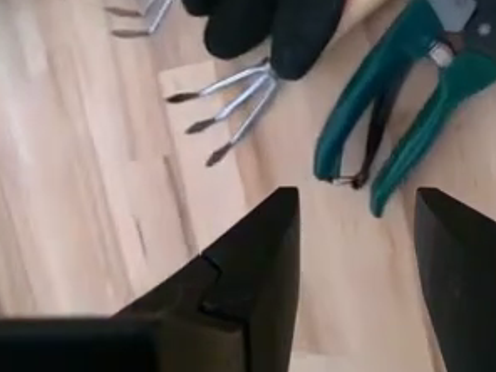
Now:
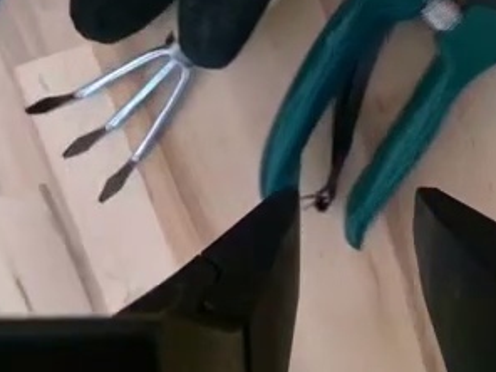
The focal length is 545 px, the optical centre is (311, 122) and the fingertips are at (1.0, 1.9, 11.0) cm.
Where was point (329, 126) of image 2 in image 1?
[366, 128]
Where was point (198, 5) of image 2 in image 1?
[284, 39]
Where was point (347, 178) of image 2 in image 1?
[375, 167]
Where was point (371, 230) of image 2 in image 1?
[387, 205]
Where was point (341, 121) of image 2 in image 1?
[374, 125]
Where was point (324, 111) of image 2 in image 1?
[360, 116]
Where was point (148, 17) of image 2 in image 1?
[251, 44]
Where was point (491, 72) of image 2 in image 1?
[476, 98]
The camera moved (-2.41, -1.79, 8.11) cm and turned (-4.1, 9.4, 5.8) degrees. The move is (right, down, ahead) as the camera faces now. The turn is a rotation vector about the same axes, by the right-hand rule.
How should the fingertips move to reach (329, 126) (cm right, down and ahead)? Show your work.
Same point in image 1: (366, 128)
Lens distortion: small
With the camera's turn undone = (366, 128) rotated by (4.1, -9.4, -5.8) degrees = (275, 88)
Disparity in x = 275 − 329 = -54 px
Pixels from centre = 275 − 311 = -36 px
Depth = (focal length × move right − pixels from centre × move ahead) ÷ disparity = (545 × (-2.41) − (-36) × 8.11) ÷ (-54) = (-1313.45 − (-291.96)) ÷ (-54) = -1021.49 ÷ (-54) = 18.9 cm
Right of the camera = (x − centre x) × depth ÷ focal length = (329 − 311) × 18.9 ÷ 545 = 0.6 cm
Down from the camera = (y − centre y) × depth ÷ focal length = (126 − 122) × 18.9 ÷ 545 = 0.1 cm
From the fingertips = (right, down, depth) − fingertips = (0.6, 0.1, 18.9) − (1.0, 1.9, 11.0) = (-0.4, -1.8, 7.9) cm
Would the fingertips close on that exact spot? no
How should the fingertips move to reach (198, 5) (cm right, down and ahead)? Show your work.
Same point in image 1: (284, 39)
Lens distortion: small
With the camera's turn undone = (284, 39) rotated by (4.1, -9.4, -5.8) degrees = (181, 4)
Disparity in x = 181 − 198 = -17 px
Pixels from centre = 181 − 311 = -130 px
Depth = (focal length × move right − pixels from centre × move ahead) ÷ disparity = (545 × (-2.41) − (-130) × 8.11) ÷ (-17) = (-1313.45 − (-1054.3)) ÷ (-17) = -259.15 ÷ (-17) = 15.2 cm
Right of the camera = (x − centre x) × depth ÷ focal length = (198 − 311) × 15.2 ÷ 545 = -3.2 cm
Down from the camera = (y − centre y) × depth ÷ focal length = (5 − 122) × 15.2 ÷ 545 = -3.3 cm
From the fingertips = (right, down, depth) − fingertips = (-3.2, -3.3, 15.2) − (1.0, 1.9, 11.0) = (-4.2, -5.2, 4.2) cm
Would the fingertips close on that exact spot? no
